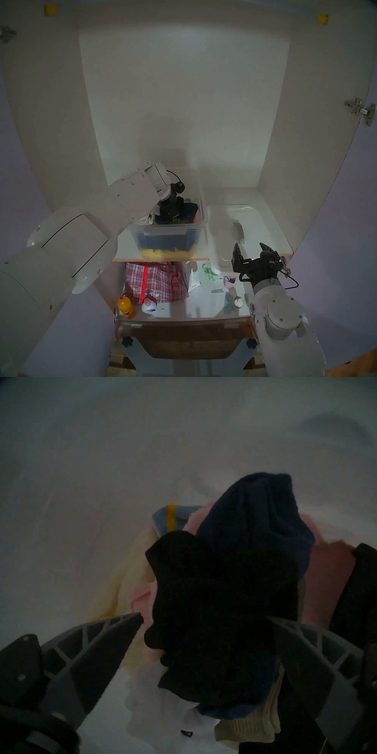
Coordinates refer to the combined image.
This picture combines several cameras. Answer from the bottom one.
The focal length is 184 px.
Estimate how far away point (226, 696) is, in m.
0.10
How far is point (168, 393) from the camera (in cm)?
40.7
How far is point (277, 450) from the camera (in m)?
0.28
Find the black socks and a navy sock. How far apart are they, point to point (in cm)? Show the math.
Black socks: at (209, 601), depth ≈ 10.2 cm
Navy sock: at (261, 513), depth ≈ 12.0 cm
Difference across the image ≈ 6.5 cm
Depth difference = 12.0 - 10.2 = 1.8 cm
Straight-line distance = √(difference across the image² + depth difference²) = √(6.5² + 1.8²) = 6.7 cm
